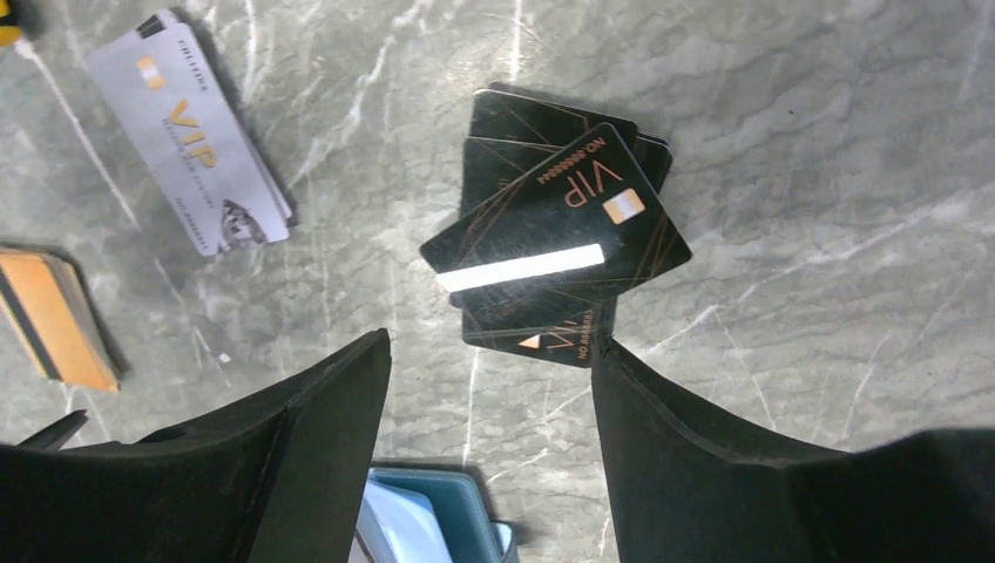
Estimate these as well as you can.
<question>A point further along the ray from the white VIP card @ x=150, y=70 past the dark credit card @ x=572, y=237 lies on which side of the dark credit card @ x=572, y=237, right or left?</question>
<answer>right</answer>
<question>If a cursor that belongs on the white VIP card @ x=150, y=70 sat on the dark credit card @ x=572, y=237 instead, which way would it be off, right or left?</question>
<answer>right</answer>
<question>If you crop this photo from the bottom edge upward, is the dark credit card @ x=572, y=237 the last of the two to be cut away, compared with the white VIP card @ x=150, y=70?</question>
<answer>no</answer>
